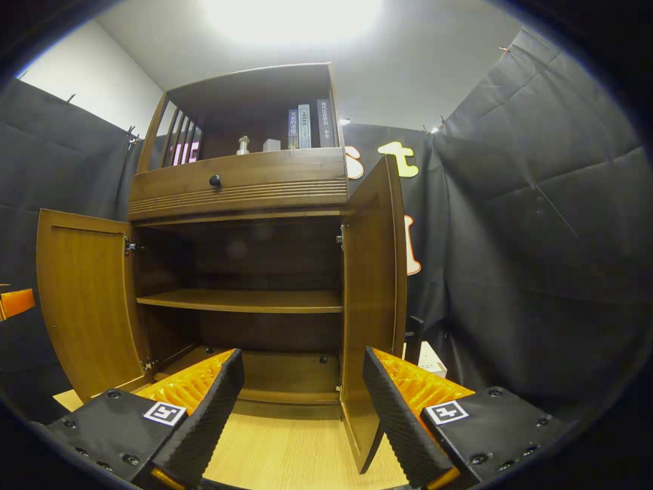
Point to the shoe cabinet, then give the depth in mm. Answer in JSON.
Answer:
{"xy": [242, 276], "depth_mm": 292}

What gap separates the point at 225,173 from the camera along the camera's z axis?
165 millimetres

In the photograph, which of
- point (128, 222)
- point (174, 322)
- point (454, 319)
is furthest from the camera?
point (454, 319)

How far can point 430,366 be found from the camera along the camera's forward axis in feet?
0.643

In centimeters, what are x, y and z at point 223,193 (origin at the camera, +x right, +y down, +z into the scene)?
(-7.6, -4.4, 16.3)

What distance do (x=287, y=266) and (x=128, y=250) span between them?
18.6 cm

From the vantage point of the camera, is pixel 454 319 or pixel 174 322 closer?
pixel 174 322

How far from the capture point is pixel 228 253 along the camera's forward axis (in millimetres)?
293

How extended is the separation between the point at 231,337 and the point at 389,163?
315 mm

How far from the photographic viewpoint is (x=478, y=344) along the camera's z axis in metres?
0.267

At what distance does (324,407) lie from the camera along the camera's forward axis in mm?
180

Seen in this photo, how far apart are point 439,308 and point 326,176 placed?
0.335 meters

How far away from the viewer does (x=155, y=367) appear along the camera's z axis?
16.8 cm

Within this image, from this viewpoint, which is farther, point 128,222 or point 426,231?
point 426,231

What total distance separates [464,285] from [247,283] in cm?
31.9

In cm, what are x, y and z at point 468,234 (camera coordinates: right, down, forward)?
(22.5, -2.1, 33.3)

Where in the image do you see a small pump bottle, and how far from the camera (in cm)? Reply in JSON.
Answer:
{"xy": [244, 144], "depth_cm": 26.2}

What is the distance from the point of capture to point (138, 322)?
0.526ft

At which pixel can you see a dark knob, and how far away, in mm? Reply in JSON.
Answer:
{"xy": [214, 180], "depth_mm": 159}

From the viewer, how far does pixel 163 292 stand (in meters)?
0.208
